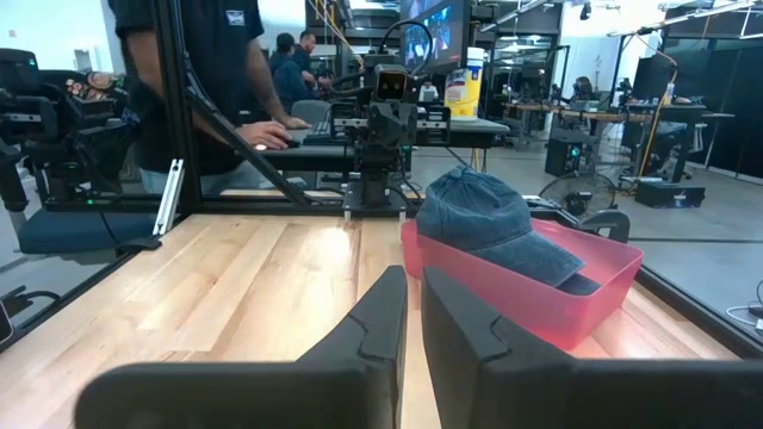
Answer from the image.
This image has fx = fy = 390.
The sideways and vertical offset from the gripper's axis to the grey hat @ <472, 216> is 10.4 cm right and 10.9 cm down.
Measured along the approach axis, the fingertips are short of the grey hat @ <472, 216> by 35.0 cm.
